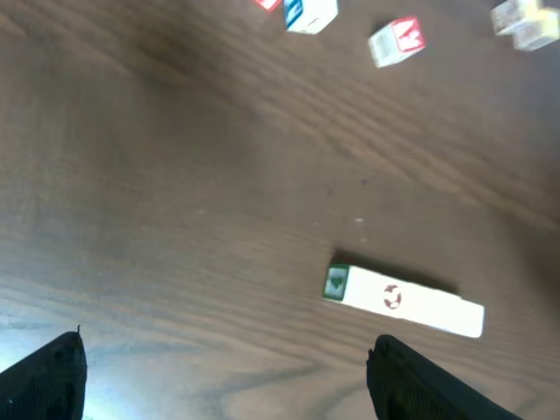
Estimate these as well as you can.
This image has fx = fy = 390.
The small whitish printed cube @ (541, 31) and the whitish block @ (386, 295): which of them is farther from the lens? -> the small whitish printed cube
